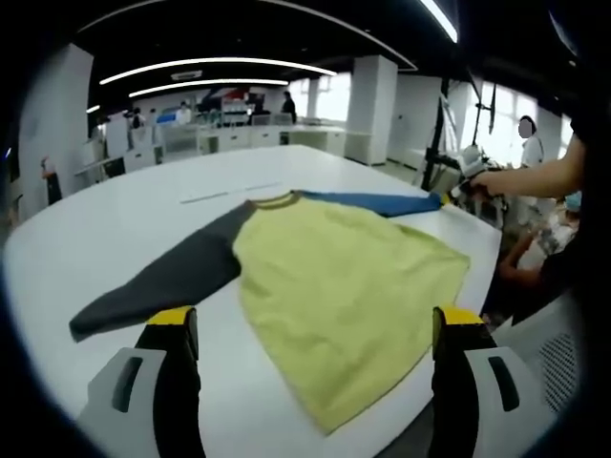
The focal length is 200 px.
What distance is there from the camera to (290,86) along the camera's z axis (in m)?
5.928

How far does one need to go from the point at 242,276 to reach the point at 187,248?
5.04 inches

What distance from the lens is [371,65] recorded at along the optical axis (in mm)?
3367

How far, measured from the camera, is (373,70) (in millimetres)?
3376

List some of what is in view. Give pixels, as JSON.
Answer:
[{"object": "white table", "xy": [115, 210]}, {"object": "seated person", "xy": [545, 248]}]

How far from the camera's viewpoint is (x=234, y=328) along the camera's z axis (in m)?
0.188

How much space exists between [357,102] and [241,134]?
3168 mm

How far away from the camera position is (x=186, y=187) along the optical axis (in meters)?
0.520

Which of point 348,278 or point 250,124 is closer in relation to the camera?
point 348,278

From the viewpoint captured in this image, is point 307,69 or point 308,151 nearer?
point 308,151

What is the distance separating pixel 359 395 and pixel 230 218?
14.27 inches

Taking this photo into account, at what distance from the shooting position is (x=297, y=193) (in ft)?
1.629

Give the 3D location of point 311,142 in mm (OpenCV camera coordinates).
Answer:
(-34, -1340, 3152)

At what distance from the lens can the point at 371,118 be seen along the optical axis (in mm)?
3855

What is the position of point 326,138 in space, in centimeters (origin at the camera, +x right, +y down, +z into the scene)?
(18.7, -130.5, 291.1)

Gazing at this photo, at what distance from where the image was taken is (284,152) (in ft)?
3.228

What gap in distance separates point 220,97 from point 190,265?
6454 mm

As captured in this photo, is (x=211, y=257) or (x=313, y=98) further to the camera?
(x=313, y=98)
